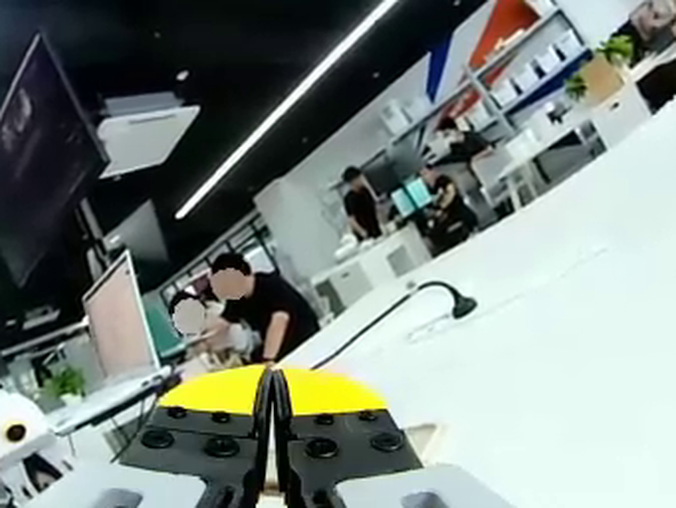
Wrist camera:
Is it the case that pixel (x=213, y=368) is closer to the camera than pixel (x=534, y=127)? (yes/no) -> Yes.
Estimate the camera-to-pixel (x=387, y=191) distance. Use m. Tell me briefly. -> 4.52 metres, roughly.
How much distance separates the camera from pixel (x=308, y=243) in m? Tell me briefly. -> It's about 5.37 metres away.
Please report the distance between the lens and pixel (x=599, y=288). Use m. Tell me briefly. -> Roughly 0.34 metres.
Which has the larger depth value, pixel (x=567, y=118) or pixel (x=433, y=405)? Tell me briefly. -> Probably pixel (x=567, y=118).
